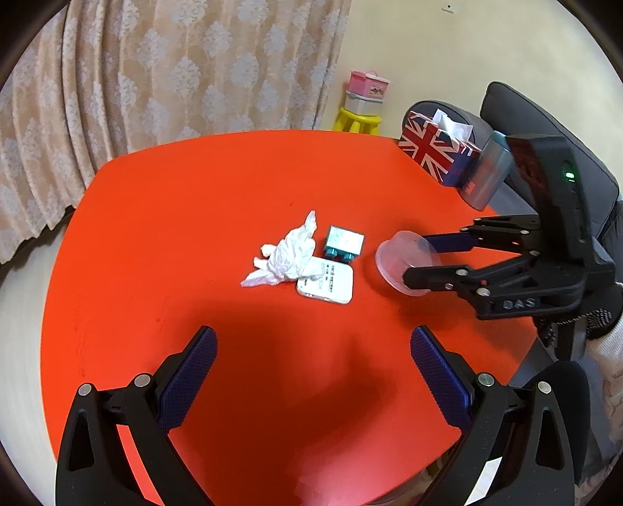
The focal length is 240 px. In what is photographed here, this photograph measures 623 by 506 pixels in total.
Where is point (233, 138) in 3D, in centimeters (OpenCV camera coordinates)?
(-14.3, -22.1, 36.6)

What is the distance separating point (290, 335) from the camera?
0.573ft

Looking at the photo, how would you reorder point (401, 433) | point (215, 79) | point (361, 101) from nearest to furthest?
1. point (401, 433)
2. point (215, 79)
3. point (361, 101)

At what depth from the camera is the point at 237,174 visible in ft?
0.965

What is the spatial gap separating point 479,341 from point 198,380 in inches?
9.88

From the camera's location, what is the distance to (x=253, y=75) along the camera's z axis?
0.801 meters

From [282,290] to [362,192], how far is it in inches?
7.69

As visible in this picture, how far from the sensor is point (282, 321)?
181mm

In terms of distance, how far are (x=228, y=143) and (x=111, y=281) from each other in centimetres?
29.5

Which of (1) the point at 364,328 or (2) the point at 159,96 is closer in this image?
(1) the point at 364,328

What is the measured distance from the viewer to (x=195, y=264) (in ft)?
0.645

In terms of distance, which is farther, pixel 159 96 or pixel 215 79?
pixel 215 79

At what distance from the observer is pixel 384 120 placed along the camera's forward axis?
1.385 metres

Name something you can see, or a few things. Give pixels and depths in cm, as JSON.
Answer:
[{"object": "red table", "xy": [195, 195], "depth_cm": 25.5}]

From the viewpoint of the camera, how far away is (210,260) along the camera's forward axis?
0.203 metres

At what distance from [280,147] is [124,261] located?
29.7cm

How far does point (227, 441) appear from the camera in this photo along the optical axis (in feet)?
0.380

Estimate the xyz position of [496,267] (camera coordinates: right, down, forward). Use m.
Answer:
(0.120, 0.003, 0.125)
